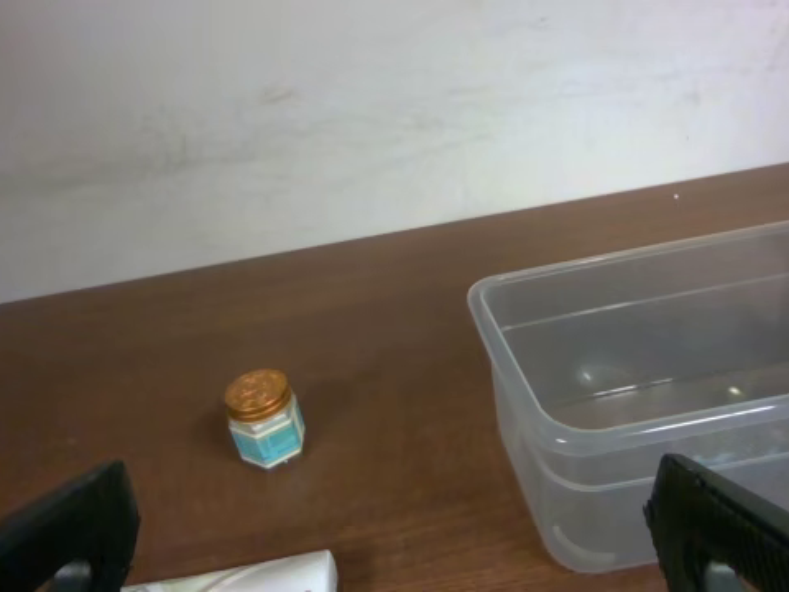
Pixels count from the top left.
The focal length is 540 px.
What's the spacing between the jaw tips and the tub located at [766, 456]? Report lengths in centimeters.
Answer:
18.6 centimetres
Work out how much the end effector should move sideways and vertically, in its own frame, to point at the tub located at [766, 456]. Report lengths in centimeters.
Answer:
right 14.6 centimetres; down 7.5 centimetres
